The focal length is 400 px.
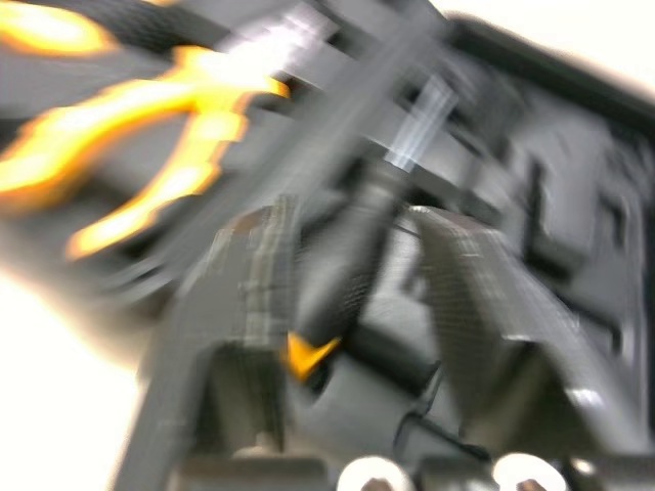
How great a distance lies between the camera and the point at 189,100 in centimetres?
13.7

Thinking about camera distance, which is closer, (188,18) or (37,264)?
(37,264)

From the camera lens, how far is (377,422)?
0.107 metres

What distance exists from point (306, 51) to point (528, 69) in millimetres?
123

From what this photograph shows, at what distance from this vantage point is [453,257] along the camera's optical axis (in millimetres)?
71

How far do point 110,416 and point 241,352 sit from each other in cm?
7.5

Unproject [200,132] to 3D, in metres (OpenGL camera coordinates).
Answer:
(-0.041, 0.037, -0.130)

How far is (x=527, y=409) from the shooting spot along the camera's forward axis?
6.0cm

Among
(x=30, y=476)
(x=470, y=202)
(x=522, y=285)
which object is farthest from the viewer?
(x=470, y=202)

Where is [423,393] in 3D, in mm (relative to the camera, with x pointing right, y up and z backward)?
(27, -42, -113)

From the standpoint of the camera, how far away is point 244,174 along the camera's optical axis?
0.123 metres

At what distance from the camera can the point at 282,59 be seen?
0.172m

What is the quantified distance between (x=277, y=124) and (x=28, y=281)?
0.309 feet

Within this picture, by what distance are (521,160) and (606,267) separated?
0.176 ft

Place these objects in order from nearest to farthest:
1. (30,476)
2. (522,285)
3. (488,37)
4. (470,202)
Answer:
(522,285), (30,476), (470,202), (488,37)

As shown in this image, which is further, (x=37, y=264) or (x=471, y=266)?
(x=37, y=264)

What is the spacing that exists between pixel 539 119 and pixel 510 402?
0.177 metres

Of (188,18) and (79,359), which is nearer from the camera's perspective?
(79,359)

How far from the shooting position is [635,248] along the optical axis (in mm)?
154

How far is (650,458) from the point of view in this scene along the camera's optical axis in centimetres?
4.7

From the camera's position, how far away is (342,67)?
18.1 cm

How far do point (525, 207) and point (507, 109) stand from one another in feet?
0.215

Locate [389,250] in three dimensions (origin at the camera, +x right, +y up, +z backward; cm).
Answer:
(2.0, -0.1, -13.0)
